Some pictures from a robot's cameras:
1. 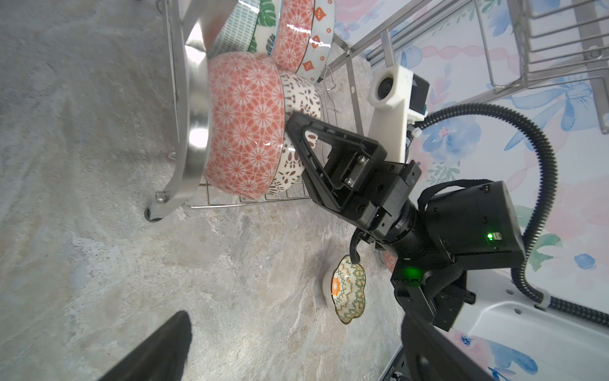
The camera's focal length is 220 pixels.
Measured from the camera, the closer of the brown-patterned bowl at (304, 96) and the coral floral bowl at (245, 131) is the coral floral bowl.
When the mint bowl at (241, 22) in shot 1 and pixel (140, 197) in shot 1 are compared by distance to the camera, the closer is the mint bowl at (241, 22) in shot 1.
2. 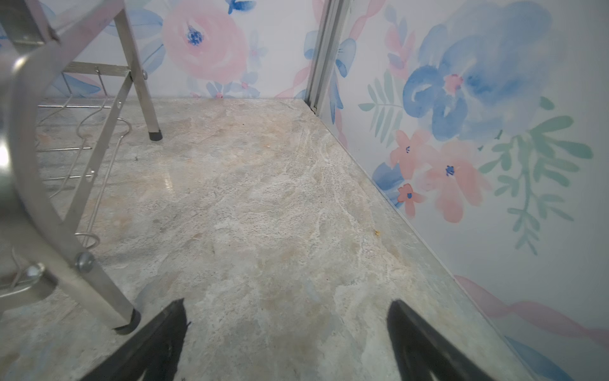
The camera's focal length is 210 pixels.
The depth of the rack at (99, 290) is 11.8 cm.
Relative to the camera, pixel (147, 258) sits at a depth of 19.2 cm.
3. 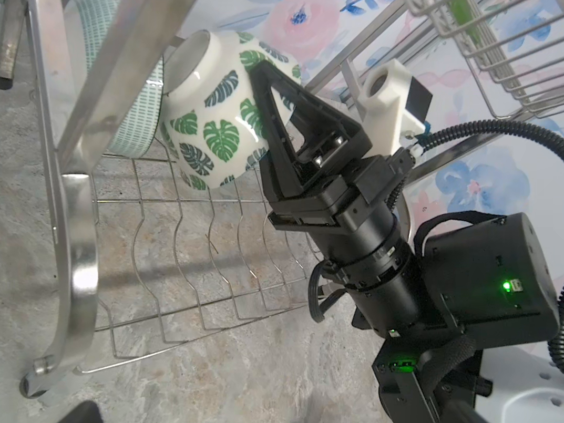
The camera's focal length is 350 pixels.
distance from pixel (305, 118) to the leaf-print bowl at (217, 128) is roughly 6.2 cm
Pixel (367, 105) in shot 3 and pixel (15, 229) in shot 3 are 27.9 cm apart.
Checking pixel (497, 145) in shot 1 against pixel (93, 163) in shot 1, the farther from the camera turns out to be pixel (497, 145) in shot 1.
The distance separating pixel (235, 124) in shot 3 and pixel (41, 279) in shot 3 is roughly 18.0 cm.
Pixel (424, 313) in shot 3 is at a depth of 25.2 cm.
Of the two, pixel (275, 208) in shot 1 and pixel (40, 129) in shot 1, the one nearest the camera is pixel (40, 129) in shot 1.
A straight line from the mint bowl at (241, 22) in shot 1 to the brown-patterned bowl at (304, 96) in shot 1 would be 7.6 cm long.
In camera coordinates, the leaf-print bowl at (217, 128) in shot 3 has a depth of 22.3 cm.
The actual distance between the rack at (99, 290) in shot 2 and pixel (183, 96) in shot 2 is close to 40.0 cm.
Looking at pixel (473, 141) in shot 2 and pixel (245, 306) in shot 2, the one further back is pixel (473, 141) in shot 2.
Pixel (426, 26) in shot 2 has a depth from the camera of 28.1 cm.
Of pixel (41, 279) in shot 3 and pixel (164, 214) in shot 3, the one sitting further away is pixel (164, 214) in shot 3.
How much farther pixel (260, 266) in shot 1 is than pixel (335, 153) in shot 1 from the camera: 8.4 cm.
